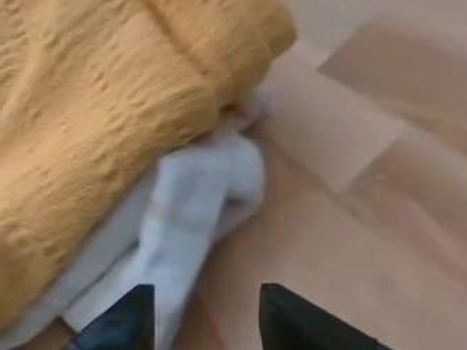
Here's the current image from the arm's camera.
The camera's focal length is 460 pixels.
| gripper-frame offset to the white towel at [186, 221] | left 0.2 inches; up 0.1 inches; forward 2.1 inches |
